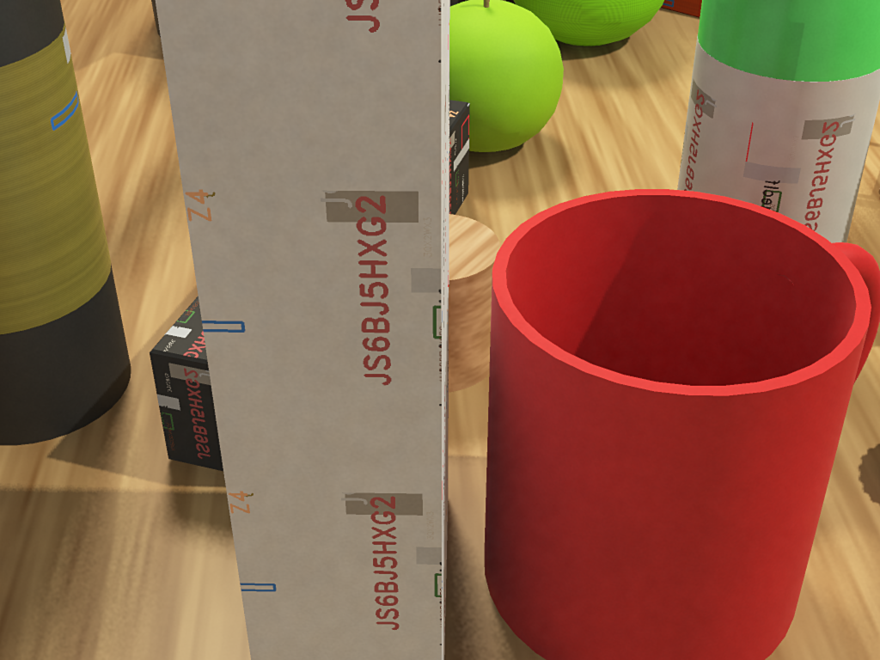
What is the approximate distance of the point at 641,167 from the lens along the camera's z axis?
1.612ft

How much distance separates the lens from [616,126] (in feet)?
1.712

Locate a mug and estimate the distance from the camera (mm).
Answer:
(663, 468), 239 mm

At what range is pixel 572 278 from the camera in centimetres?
29.8

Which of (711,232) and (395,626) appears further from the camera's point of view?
(711,232)

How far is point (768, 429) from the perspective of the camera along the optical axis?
0.235m

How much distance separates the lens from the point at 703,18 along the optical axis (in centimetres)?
33.9

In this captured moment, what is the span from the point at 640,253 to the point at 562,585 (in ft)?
0.282

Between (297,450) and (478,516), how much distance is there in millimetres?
127

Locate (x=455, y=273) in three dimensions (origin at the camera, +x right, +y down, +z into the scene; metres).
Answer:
(0.004, -0.017, 0.350)

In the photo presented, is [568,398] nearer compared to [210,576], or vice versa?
[568,398]

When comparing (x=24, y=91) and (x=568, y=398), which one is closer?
(x=568, y=398)

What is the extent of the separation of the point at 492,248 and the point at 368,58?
0.197 m

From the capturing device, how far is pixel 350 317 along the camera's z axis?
19.2cm

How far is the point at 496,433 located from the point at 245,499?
0.242ft

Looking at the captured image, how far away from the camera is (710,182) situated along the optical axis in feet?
1.157

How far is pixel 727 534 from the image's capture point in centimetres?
25.0

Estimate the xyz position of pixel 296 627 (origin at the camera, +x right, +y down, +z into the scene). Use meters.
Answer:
(-0.028, 0.059, 0.237)
